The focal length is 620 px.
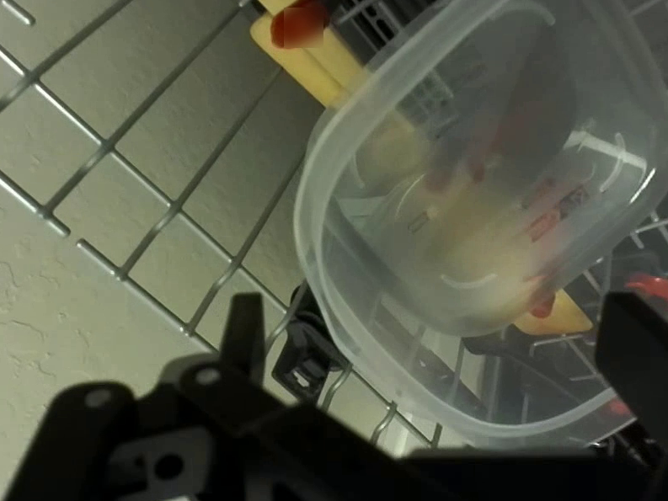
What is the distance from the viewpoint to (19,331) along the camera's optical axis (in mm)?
349

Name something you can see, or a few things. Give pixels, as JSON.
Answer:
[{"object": "clear plastic container", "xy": [532, 163]}]

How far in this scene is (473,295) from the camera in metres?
0.28

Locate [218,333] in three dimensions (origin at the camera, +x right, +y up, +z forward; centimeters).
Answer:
(-8.2, -5.9, 43.7)

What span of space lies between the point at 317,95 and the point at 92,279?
18.2 centimetres

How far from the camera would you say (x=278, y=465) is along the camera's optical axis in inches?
3.46

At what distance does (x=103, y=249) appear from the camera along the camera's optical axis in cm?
39.6

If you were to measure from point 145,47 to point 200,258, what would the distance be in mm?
151

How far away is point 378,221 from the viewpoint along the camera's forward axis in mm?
255

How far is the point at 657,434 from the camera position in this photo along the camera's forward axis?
13.5 centimetres

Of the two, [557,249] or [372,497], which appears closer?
[372,497]

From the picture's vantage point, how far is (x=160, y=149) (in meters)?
0.43

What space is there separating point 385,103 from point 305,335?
164 mm

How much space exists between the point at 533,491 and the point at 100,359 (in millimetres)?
336

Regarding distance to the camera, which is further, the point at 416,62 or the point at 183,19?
the point at 183,19

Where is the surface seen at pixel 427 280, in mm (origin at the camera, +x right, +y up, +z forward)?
(41, -13, 272)

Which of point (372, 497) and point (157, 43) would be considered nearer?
point (372, 497)

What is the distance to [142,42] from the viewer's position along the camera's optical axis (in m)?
0.42
